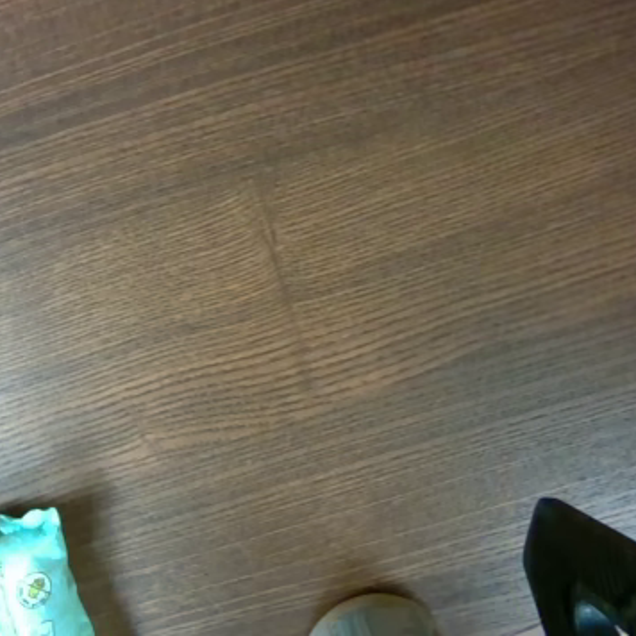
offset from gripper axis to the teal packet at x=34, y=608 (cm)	7.9 left, 11.8 down
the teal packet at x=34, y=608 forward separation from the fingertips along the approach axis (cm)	7.7
